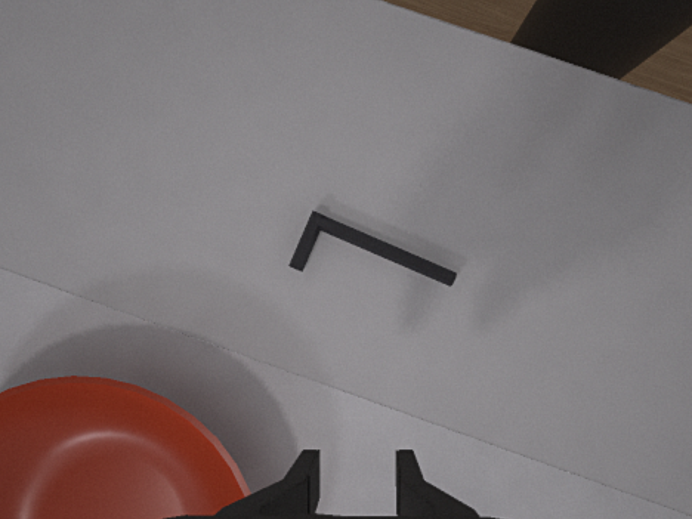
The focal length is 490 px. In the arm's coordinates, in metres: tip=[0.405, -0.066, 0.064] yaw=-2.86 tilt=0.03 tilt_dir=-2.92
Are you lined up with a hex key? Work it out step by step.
Hex key: at (367, 244)
Spot straight below the gripper: (362, 404)
Offset right in the image ≈ 0.004 m
Offset up in the image ≈ 0.081 m
Image right, in the arm's axes = (cos(yaw), sin(yaw)) = (cos(-2.86), sin(-2.86)) = (-0.961, -0.278)
Image up, in the arm's axes = (-sin(yaw), cos(yaw)) = (0.278, -0.961)
Move = offset right · image right + offset up · image up = 0.004 · (-0.961, -0.278) + 0.081 · (0.278, -0.961) = (0.019, -0.079) m
Goal = tip + move = (0.405, -0.066) + (0.019, -0.079) = (0.424, -0.145) m
Distance to move = √(0.019² + (-0.079)²) = 0.081 m
Lined up (within 0.02 m)? 0.081 ≥ 0.02, so no
